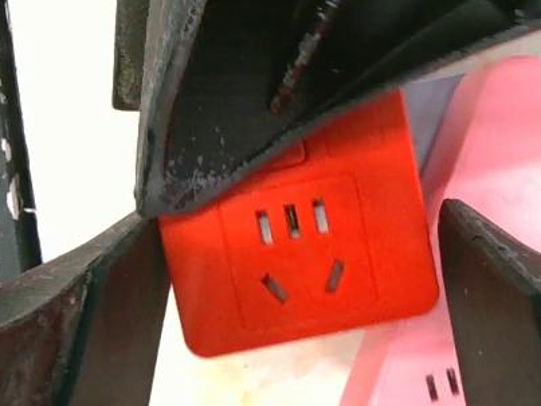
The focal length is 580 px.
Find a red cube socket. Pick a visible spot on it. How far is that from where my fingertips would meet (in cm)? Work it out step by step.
Where the fingertips would meet: at (309, 210), depth ≈ 14.9 cm
Red cube socket: at (298, 260), depth ≈ 13.1 cm
Ahead = object depth - fingertip depth = 13.1 - 14.9 = -1.8 cm
Right of the fingertips ≈ -0.2 cm
Down from the fingertips ≈ 0.9 cm
Straight-line distance = √(ahead² + right² + down²) = √((-1.8)² + (-0.2)² + 0.9²) = 2.0 cm
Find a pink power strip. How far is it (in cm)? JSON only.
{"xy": [536, 159], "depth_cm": 16.7}
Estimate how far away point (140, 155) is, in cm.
11.0
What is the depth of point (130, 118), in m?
0.212
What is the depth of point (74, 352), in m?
0.084
